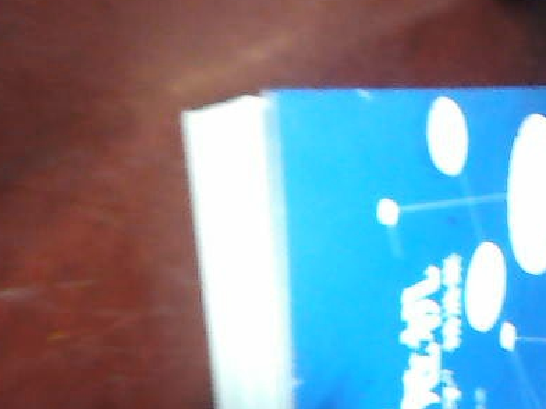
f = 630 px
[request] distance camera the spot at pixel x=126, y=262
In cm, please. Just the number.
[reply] 11.5
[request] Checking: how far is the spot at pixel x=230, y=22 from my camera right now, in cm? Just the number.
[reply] 13.4
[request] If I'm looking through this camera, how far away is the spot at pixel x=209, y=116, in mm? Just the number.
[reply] 123
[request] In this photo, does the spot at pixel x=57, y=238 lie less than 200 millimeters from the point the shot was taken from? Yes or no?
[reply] Yes
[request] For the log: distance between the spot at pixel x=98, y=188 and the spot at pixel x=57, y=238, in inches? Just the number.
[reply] 0.4
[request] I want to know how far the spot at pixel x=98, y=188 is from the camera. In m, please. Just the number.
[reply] 0.111
